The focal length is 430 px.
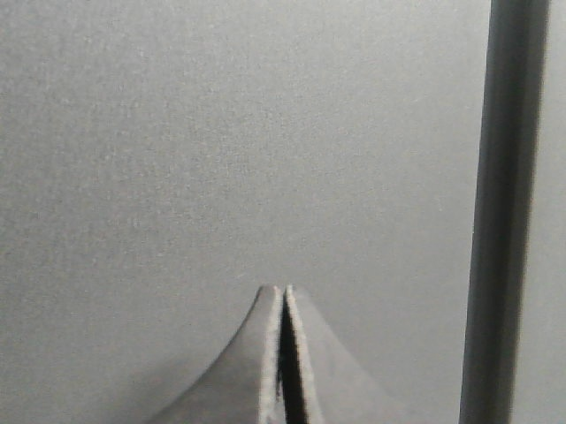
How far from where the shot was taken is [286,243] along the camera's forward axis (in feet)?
0.725

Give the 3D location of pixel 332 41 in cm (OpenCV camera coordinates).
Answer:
(2.5, -7.9, 22.5)

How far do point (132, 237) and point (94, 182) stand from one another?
2.6 cm

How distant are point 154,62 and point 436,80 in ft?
0.572

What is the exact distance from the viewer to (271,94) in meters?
0.209

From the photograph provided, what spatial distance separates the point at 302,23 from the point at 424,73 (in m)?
0.090

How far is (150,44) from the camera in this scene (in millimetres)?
177

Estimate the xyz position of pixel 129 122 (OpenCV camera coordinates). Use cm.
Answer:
(-6.1, -2.9, 17.4)

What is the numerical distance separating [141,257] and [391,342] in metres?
0.172

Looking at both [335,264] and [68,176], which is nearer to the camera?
[68,176]

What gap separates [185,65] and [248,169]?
0.053 meters

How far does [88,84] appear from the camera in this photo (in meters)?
0.165

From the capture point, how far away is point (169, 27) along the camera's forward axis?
0.180 metres

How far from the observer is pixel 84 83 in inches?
6.47

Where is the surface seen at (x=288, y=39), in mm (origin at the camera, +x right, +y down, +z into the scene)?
(3, -75, 211)

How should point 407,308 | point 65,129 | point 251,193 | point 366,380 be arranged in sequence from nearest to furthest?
point 366,380 → point 65,129 → point 251,193 → point 407,308

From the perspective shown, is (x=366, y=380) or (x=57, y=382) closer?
(x=366, y=380)

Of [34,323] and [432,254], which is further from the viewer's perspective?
[432,254]

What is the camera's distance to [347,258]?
246 mm

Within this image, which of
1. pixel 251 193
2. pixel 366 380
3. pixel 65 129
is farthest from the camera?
pixel 251 193

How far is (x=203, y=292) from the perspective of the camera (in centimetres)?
19.8

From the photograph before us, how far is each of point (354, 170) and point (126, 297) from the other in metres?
0.133

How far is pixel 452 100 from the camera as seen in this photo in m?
0.281
